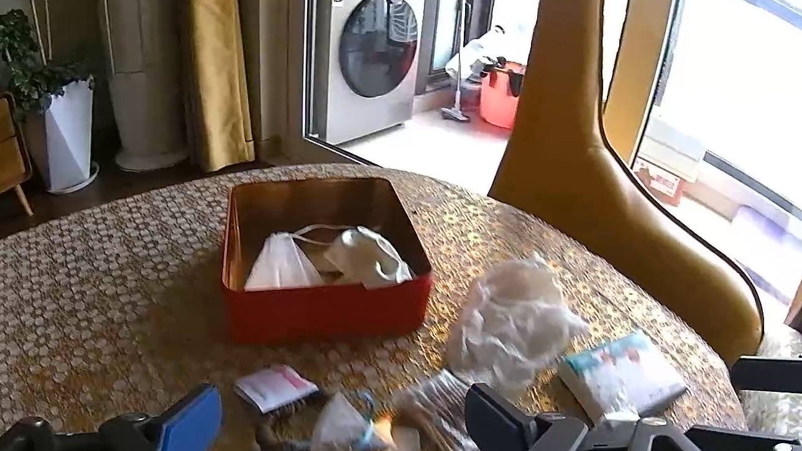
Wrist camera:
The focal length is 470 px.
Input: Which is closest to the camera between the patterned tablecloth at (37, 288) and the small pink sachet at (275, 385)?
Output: the small pink sachet
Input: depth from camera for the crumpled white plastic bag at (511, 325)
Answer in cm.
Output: about 39.8 cm
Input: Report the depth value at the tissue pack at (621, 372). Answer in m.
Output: about 0.355 m
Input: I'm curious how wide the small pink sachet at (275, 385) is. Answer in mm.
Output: about 48 mm
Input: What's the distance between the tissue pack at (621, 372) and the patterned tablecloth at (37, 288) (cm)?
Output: about 59.6 cm
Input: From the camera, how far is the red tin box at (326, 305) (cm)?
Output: about 38.0 cm
